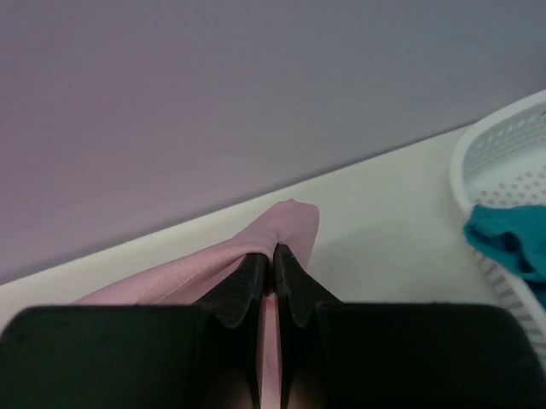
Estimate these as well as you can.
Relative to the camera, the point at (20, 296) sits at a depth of 40.3 cm.
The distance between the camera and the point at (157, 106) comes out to 24.4 cm.
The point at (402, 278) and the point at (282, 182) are 16.8 cm apart.
